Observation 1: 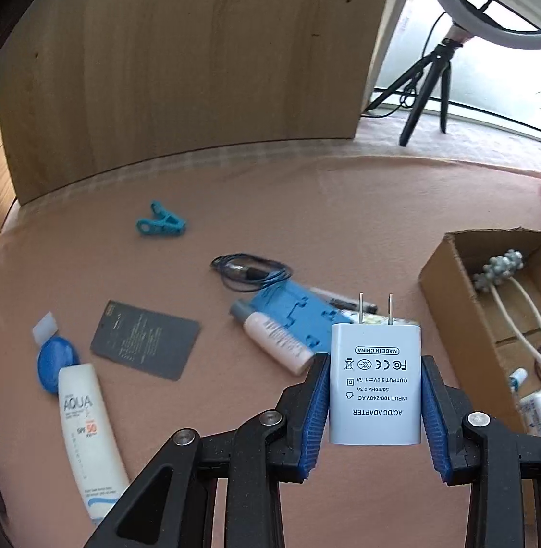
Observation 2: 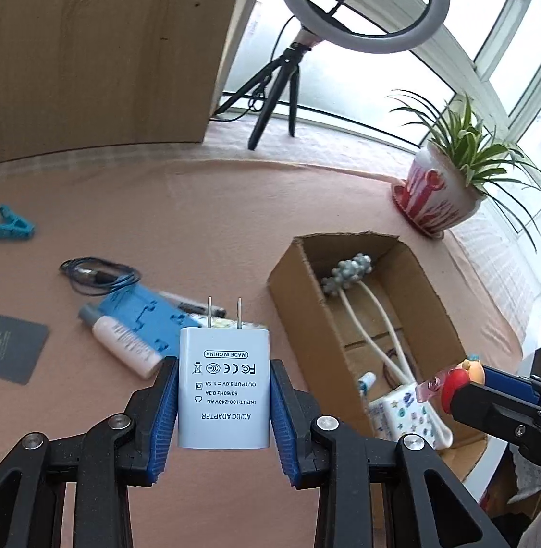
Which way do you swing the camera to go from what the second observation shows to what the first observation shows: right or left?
Left
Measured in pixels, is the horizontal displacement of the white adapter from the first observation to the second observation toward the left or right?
Left
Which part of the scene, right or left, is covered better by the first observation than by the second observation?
Left
